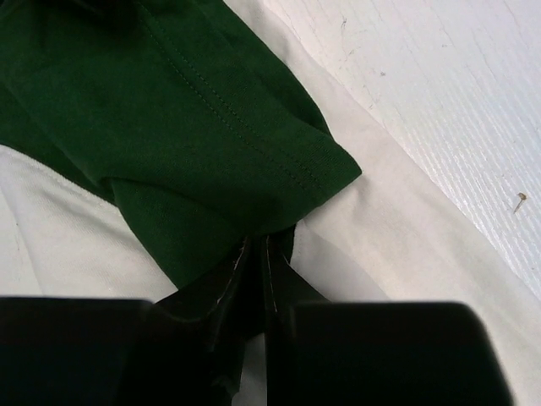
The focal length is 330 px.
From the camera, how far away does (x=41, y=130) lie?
0.533 feet

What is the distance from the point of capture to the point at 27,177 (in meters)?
0.16

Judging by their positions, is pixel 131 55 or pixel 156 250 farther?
pixel 131 55

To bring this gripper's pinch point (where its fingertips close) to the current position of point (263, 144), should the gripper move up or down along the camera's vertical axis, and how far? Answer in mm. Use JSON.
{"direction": "up", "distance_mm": 44}

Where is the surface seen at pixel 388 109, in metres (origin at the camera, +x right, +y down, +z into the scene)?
(0.059, -0.049, 0.164)

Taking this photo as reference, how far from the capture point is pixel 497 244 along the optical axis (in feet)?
0.48

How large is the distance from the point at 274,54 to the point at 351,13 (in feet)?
0.17

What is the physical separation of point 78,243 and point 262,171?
9.1 centimetres

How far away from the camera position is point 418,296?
14.5cm

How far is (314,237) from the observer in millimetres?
151

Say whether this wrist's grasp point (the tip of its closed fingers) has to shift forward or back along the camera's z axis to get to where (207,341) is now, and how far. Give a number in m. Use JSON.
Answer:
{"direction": "back", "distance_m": 0.103}

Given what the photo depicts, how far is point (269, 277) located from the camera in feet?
0.32

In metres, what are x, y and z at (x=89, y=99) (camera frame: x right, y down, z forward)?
(-0.086, -0.052, 0.156)

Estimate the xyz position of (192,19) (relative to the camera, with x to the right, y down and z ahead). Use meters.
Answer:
(-0.038, -0.091, 0.159)

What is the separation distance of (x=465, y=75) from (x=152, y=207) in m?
0.16

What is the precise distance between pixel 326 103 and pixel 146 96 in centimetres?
8.8

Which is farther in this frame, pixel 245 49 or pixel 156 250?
pixel 245 49

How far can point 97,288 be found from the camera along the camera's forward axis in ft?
0.47

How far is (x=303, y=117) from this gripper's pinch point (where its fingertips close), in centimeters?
6.2

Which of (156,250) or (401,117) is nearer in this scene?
(156,250)

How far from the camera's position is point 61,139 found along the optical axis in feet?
0.51

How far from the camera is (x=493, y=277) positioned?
0.14 meters

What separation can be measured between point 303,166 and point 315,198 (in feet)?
0.05

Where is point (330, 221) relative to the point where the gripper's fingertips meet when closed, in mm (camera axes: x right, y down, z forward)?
(34, -10, 4)

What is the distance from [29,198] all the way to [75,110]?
4.7cm
